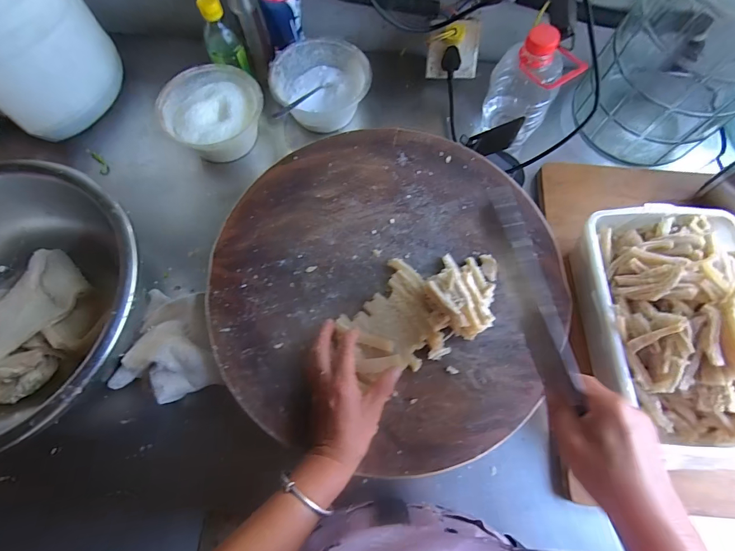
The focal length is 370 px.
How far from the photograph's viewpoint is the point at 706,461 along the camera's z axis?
0.408 metres

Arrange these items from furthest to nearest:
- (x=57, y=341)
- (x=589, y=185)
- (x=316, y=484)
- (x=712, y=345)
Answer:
1. (x=589, y=185)
2. (x=57, y=341)
3. (x=712, y=345)
4. (x=316, y=484)

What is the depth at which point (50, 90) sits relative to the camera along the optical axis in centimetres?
57.9

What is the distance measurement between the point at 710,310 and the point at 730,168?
27.7 centimetres

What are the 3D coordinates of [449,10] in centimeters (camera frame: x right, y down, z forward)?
(13.8, -44.7, 63.2)

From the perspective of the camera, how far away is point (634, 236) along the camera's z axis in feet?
1.624

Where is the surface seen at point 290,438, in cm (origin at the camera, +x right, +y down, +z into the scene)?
(-8.7, 18.4, 42.2)

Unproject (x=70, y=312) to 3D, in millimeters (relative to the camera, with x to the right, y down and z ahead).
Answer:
(-422, 52, 531)

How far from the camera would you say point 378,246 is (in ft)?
1.685

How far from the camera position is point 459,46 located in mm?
637

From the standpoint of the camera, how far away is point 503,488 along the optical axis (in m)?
0.480

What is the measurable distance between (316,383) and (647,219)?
1.559 feet

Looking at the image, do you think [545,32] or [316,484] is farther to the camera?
[545,32]

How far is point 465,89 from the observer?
712 mm

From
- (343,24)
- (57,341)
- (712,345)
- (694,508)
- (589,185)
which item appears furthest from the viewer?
(343,24)

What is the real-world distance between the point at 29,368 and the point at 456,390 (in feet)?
1.833

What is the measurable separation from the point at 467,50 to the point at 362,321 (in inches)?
19.99

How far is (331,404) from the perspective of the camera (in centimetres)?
38.4

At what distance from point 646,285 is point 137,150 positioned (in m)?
0.817

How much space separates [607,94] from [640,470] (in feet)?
1.782

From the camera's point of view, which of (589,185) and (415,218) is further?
(589,185)

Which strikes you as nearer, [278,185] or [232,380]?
[232,380]

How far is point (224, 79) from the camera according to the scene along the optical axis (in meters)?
0.635
